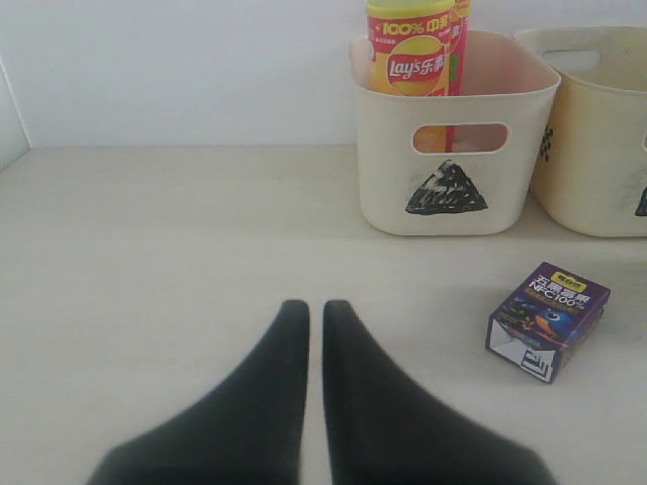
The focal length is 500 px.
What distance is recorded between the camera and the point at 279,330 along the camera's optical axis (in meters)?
0.098

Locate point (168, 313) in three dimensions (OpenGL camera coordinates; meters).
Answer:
(-0.125, -0.076, -0.407)

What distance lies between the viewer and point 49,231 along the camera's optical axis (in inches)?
20.61

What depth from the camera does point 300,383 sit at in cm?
8.1

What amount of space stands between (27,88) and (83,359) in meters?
0.462

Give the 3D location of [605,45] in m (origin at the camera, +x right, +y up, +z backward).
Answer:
(0.339, 0.208, -0.601)

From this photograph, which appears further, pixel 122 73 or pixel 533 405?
pixel 122 73

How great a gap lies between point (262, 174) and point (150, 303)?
251 mm

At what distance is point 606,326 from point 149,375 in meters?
0.336

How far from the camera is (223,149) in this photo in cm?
69.4

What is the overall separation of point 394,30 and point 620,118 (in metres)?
0.195

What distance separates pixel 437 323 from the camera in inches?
15.15

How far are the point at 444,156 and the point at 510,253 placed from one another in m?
0.114

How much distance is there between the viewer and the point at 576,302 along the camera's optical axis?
351mm

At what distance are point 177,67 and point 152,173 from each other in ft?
0.462

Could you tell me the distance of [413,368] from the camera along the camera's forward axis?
1.146 feet

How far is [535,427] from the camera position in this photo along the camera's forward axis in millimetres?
306

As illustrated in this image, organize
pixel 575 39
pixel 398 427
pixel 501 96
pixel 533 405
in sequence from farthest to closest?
pixel 575 39, pixel 501 96, pixel 533 405, pixel 398 427

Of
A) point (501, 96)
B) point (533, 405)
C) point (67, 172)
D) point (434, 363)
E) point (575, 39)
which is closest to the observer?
point (533, 405)

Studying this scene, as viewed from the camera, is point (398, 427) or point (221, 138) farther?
point (221, 138)

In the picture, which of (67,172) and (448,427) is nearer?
(448,427)

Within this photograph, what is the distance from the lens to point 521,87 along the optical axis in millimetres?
517

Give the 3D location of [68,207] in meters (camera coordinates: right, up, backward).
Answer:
(-0.286, 0.014, -0.567)
